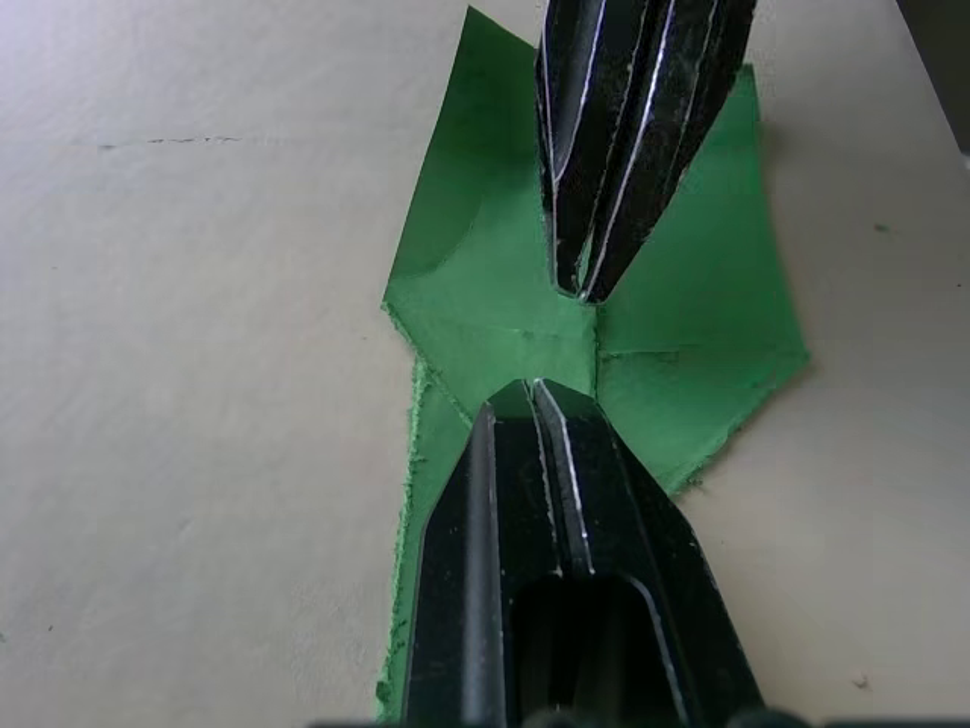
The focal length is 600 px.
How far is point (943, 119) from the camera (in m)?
0.138
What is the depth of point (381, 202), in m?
0.129
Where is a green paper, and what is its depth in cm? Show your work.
Location: (694, 337)
Endpoints: (416, 364), (796, 370)
Span in pixels = √((796 - 416)² + (370 - 364)²) = 380 px
True span ≈ 6.9 cm
Depth = focal length · true span / span in pixels = 600 · 6.9 / 380 = 10.9 cm
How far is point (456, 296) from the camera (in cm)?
11.5
